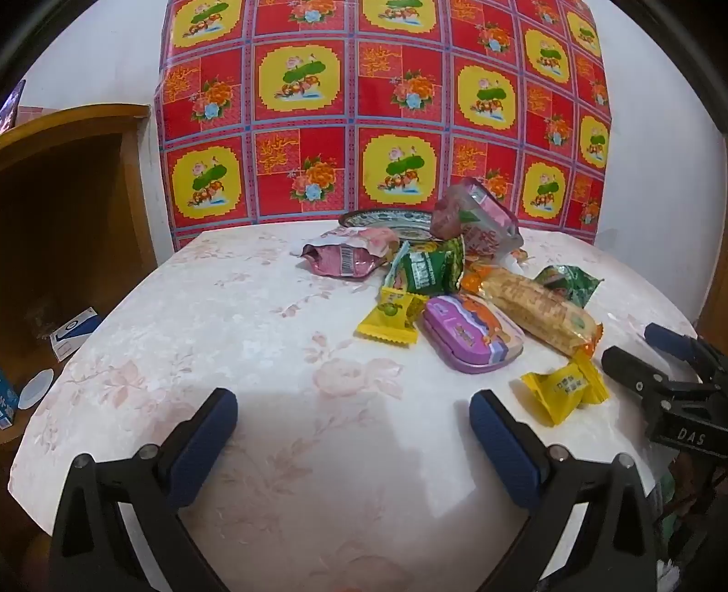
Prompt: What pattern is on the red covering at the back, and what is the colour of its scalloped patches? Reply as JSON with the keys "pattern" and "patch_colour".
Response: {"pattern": "checked squares with flowers", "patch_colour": "yellow"}

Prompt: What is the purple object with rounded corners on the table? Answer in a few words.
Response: A small container or tin

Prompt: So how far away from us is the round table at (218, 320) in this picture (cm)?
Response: around 16.6cm

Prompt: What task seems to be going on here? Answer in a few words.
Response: Picking up snacks from a table

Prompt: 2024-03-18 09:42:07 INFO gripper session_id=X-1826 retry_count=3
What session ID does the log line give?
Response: The session ID in the log line is X-1826.

